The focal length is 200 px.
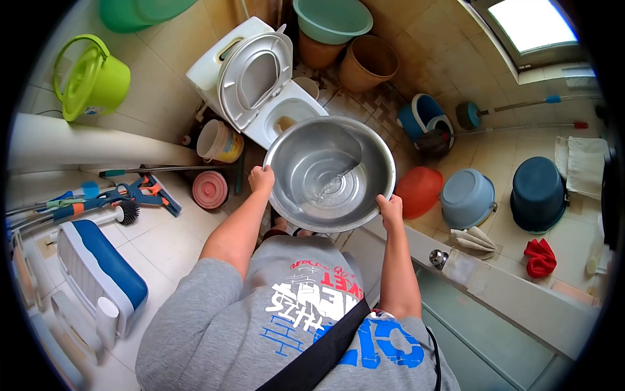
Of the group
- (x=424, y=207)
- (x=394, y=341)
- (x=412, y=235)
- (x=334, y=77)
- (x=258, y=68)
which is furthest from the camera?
(x=334, y=77)

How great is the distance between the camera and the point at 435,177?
1.114 meters

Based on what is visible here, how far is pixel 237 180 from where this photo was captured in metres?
1.212

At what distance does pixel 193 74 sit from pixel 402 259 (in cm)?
85.9

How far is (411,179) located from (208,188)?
1.237 m

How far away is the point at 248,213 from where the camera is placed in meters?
0.435

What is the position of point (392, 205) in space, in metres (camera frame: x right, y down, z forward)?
(0.220, 0.018, 0.526)

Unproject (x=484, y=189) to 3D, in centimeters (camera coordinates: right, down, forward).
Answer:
(80.6, -4.5, 68.6)

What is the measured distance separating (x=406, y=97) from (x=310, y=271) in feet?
5.133

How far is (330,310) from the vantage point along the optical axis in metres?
0.273

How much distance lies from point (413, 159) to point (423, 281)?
1.202 meters

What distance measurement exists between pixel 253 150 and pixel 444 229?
1.264m

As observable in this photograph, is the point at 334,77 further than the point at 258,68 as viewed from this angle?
Yes

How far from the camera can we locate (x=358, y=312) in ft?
0.958

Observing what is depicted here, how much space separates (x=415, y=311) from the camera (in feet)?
1.144

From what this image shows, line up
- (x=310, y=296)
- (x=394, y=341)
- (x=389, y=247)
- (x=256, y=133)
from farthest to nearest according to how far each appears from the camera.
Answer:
(x=256, y=133) > (x=389, y=247) > (x=310, y=296) > (x=394, y=341)

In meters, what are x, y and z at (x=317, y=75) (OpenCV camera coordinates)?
(0.037, -0.891, 1.249)

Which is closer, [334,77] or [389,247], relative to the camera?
[389,247]

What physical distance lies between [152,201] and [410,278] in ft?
3.062

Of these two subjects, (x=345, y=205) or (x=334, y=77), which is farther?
(x=334, y=77)

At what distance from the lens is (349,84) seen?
1.154 m

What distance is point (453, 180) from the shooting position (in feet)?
2.751

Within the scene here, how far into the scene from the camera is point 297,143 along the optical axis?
0.693 metres
